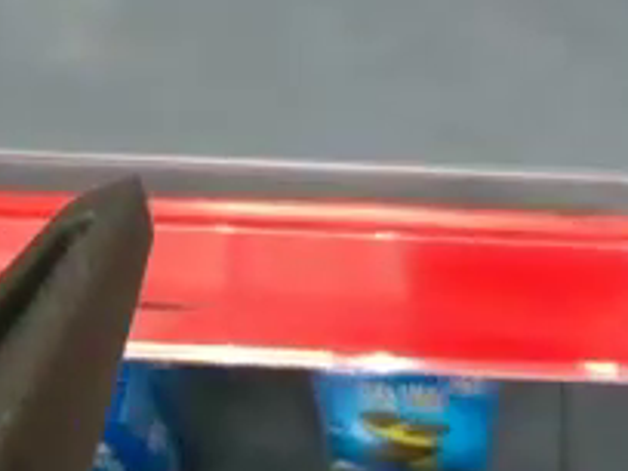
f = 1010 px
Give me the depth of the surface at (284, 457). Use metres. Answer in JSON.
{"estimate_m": 0.654}
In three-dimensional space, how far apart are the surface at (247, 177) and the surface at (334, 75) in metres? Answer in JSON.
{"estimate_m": 0.038}
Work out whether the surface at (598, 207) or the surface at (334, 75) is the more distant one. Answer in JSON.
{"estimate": "surface at (334, 75)"}
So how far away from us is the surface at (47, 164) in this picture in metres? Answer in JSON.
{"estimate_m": 0.242}
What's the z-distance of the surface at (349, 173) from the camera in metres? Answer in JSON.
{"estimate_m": 0.231}
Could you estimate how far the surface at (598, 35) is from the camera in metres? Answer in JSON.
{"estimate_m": 0.253}
